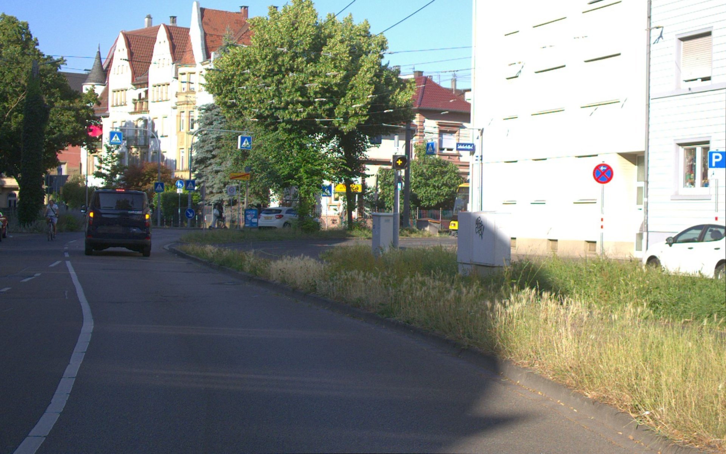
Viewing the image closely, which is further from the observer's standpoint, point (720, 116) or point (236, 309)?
point (720, 116)

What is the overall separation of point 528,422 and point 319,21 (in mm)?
55816

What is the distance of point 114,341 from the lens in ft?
48.7

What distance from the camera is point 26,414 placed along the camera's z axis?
9.66 metres

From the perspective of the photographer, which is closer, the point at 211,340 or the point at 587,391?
the point at 587,391

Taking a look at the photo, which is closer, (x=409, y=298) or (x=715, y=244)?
(x=409, y=298)

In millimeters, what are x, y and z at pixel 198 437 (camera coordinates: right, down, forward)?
(-1080, 1427, 8633)

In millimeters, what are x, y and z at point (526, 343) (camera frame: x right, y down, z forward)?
(1524, 1101, 11871)

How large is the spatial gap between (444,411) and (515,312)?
12.5 feet

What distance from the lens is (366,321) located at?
1722 cm

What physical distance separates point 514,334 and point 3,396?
4726 mm

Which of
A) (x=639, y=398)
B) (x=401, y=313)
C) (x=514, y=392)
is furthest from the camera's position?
(x=401, y=313)

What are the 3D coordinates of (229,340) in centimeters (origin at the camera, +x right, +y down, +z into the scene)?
(-151, 135, 1495)

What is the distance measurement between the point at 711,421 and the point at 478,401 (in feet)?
8.20

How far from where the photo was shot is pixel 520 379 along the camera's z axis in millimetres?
11171

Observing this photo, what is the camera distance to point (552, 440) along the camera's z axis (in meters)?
8.40

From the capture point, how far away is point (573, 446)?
8207mm

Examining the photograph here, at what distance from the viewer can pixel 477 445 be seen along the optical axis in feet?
27.1

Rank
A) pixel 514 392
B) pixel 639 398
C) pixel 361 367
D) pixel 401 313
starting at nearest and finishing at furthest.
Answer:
pixel 639 398, pixel 514 392, pixel 361 367, pixel 401 313

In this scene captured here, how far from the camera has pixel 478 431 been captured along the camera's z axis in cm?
885

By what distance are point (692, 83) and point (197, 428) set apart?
1159 inches

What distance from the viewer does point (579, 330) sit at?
467 inches

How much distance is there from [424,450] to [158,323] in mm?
9212
